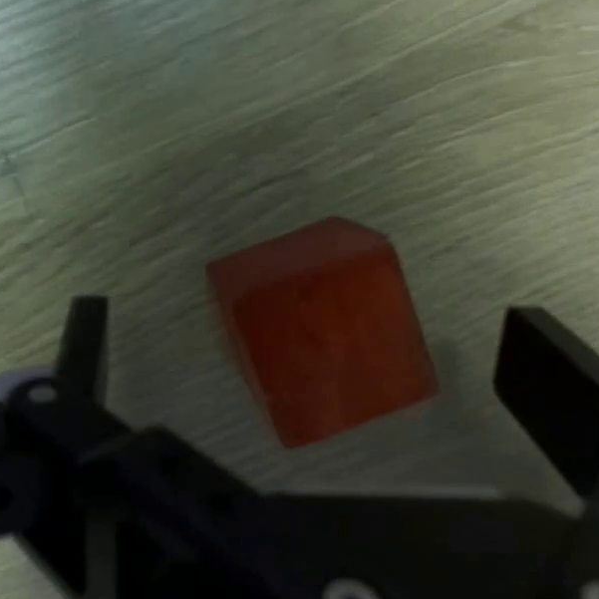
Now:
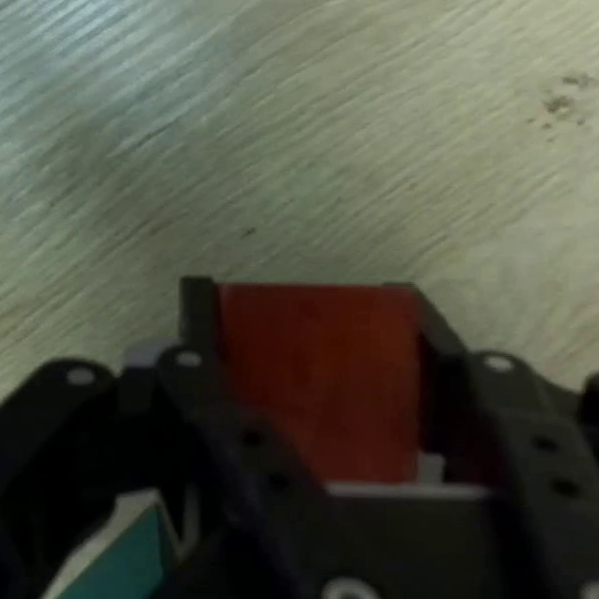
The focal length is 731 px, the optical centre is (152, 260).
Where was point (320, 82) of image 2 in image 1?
[478, 155]
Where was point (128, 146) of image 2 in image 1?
[239, 189]
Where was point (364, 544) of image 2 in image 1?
on the gripper
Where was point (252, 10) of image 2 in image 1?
[420, 54]
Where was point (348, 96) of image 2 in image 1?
[506, 177]
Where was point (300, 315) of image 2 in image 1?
moved
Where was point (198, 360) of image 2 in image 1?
on the gripper
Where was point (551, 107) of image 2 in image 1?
out of view
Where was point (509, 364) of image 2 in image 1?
on the gripper
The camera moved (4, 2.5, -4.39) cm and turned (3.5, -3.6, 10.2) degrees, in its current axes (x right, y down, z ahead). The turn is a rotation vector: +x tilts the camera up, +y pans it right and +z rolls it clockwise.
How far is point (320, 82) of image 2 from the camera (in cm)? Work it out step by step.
Same point in image 1: (478, 155)
Lens distortion: small
With the camera's turn undone = (478, 155) rotated by (-3.5, 3.6, -10.2) degrees = (511, 136)
Shift in x = 511 − 320 = 191 px
Pixels from centre = 511 − 152 = 359 px
Depth = (focal length × move right − pixels from centre × move ahead) ÷ shift = (731 × 4 − 359 × (-4.39)) ÷ 191 = (2924 − (-1576.01)) ÷ 191 = 4500.01 ÷ 191 = 23.6 cm
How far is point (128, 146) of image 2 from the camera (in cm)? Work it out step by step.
Same point in image 1: (239, 189)
Lens distortion: small
With the camera's turn undone = (239, 189) rotated by (-3.5, 3.6, -10.2) degrees = (275, 215)
Shift in x = 275 − 128 = 147 px
Pixels from centre = 275 − 152 = 123 px
Depth = (focal length × move right − pixels from centre × move ahead) ÷ shift = (731 × 4 − 123 × (-4.39)) ÷ 147 = (2924 − (-539.97)) ÷ 147 = 3463.97 ÷ 147 = 23.6 cm
